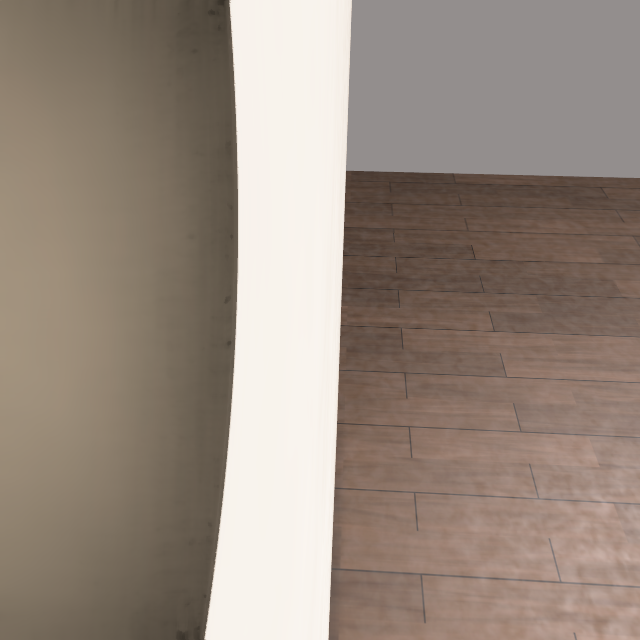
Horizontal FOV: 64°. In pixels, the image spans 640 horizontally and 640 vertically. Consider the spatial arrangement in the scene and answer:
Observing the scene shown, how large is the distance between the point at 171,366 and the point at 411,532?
148.4 cm

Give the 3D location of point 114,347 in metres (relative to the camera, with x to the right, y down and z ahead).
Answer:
(-0.049, 0.007, 0.122)

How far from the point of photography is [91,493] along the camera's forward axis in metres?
0.11

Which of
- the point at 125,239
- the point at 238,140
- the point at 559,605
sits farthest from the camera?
the point at 559,605

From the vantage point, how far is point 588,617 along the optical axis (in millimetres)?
1321

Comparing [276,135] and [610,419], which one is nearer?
[276,135]

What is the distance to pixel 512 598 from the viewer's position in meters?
1.35

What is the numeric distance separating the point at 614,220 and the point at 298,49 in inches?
120.91

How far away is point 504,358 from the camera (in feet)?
6.45

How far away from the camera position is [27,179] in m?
0.09

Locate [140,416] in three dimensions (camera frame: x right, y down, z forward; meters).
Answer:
(-0.049, 0.026, 0.139)

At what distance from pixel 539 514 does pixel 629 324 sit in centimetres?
101.8

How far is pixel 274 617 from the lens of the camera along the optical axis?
0.04 meters

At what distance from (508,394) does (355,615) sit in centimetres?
93.0

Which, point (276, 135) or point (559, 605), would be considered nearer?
point (276, 135)

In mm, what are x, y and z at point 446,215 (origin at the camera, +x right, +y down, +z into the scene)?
(669, -553, 2689)

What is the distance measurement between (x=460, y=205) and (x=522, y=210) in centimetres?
32.6

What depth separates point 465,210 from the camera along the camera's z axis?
107.23 inches

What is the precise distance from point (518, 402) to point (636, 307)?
81.3 centimetres

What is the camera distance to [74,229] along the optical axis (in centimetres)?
10.2

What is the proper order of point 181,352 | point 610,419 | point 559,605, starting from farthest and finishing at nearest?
point 610,419 → point 559,605 → point 181,352

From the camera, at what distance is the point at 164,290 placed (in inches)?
6.06

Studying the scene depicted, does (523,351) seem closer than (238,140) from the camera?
No
